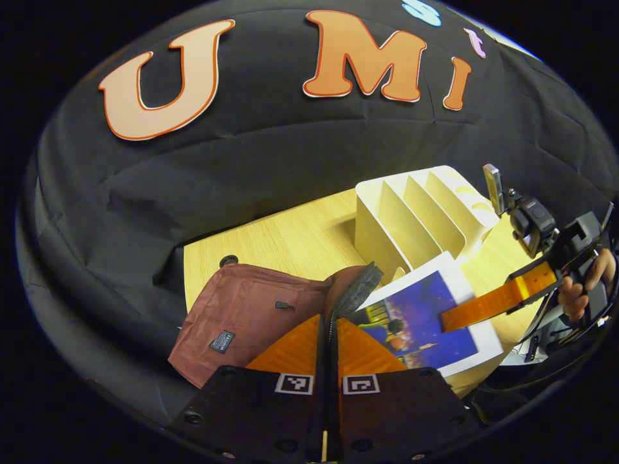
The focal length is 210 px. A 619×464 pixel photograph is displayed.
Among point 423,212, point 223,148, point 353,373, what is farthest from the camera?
point 423,212

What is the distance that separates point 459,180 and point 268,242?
604mm

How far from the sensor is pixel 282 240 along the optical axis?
1.939 feet

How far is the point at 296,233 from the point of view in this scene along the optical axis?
0.60 m

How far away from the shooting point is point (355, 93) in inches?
15.15

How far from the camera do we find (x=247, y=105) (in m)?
0.34

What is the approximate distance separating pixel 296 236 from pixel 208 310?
1.129 ft

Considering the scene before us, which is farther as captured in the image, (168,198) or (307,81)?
(168,198)

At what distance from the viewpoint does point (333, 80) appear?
0.34 metres

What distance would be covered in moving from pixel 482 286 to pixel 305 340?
53.5 centimetres

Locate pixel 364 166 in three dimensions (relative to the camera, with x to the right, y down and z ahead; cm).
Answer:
(18.0, -24.7, 63.4)

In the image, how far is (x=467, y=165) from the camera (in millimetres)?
900

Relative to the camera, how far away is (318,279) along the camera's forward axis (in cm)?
48.8

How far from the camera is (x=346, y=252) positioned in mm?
537

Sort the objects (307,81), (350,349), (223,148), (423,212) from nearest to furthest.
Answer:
(350,349) → (307,81) → (223,148) → (423,212)

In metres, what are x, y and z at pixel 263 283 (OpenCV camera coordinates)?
(-0.088, 0.111, 0.373)

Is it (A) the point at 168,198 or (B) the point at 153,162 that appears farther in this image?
(A) the point at 168,198

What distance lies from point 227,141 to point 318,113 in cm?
22.1

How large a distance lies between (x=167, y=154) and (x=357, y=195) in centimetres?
43.7

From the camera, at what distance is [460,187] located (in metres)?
0.45

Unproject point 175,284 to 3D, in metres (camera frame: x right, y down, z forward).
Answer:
(-0.411, 0.177, 0.515)

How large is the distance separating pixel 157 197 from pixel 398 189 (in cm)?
62.2

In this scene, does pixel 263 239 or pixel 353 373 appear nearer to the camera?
pixel 353 373
